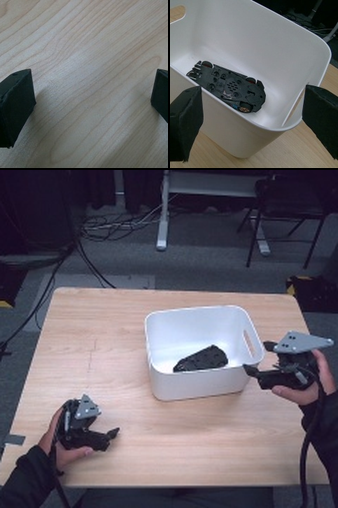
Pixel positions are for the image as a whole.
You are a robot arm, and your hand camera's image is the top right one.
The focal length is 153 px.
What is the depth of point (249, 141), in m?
0.158
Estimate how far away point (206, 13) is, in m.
0.310
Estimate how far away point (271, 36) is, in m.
0.271
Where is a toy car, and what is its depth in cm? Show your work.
Location: (229, 85)
Endpoints: (189, 71), (264, 102)
Size in pixels = √((264 - 189)² + (102 - 71)²) = 81 px
Physical size ≈ 15.6 cm
Depth = focal length · physical size / size in pixels = 153 · 15.6 / 81 = 29.5 cm
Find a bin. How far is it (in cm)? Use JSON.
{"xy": [315, 45], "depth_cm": 23.0}
